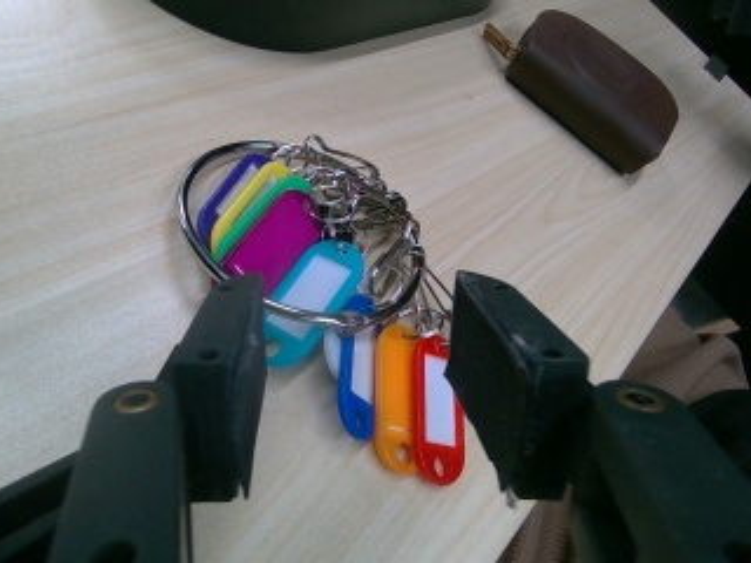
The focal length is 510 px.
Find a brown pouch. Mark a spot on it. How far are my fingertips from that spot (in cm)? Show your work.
Where the fingertips would meet: at (353, 315), depth ≈ 11.4 cm
Brown pouch: at (580, 76), depth ≈ 28.9 cm
Ahead = object depth - fingertip depth = 28.9 - 11.4 = 17.5 cm
Right of the fingertips ≈ 14.5 cm
Down from the fingertips ≈ -12.5 cm
Total distance = √(ahead² + right² + down²) = √(17.5² + 14.5² + (-12.5)²) = 25.9 cm
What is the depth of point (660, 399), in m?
0.067
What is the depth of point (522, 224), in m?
0.245
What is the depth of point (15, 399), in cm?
12.6
